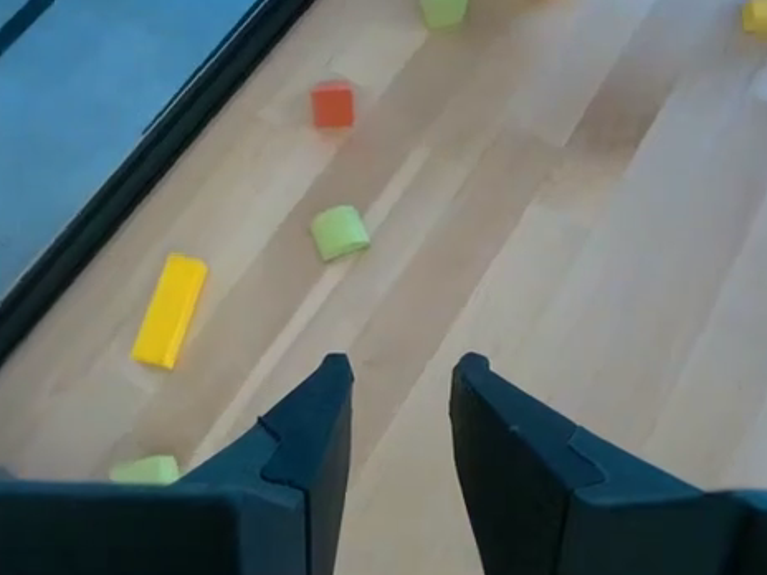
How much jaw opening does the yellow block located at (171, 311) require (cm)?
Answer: ~3 cm
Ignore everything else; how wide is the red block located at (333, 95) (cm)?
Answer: ~3 cm
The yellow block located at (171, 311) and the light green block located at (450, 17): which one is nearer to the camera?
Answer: The yellow block
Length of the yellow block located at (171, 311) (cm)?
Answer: ~8 cm
